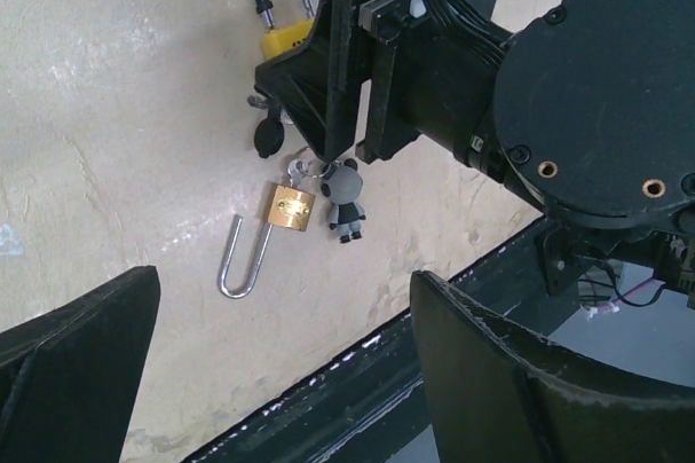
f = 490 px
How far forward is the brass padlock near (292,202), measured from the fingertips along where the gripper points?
132 millimeters

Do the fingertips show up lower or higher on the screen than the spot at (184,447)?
higher

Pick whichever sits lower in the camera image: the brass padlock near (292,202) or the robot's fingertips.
the robot's fingertips

